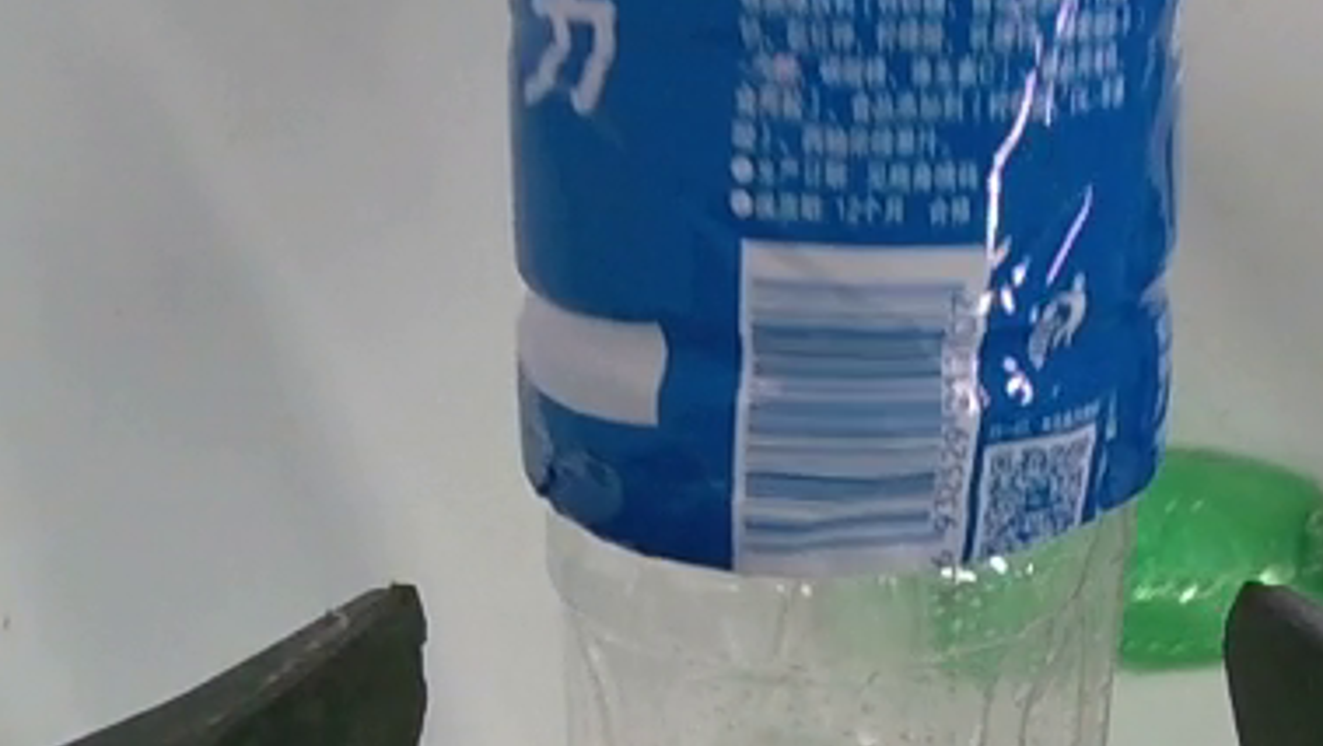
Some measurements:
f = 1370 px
Prompt: depth check: moving the barcode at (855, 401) to the green bottle, does it go closer to the camera or farther from it?
Response: Farther.

Prompt: quick depth q: does the blue label need to go farther from the cam or closer to the cam to get to the green bottle?
Response: Farther.

Prompt: which direction does the blue label need to be dragged to reach the green bottle, right or left?
Response: Right.

Prompt: Is the barcode narrow enough for a 10 mm grip? Reply YES or NO.
Response: NO.

Prompt: In the image, should the blue label move up or down to reach the green bottle?
Response: Down.

Prompt: Which way must the green bottle move to reach the barcode, left or right?
Response: Left.

Prompt: In image coordinates, must the blue label move up or down to reach the barcode?
Response: Down.

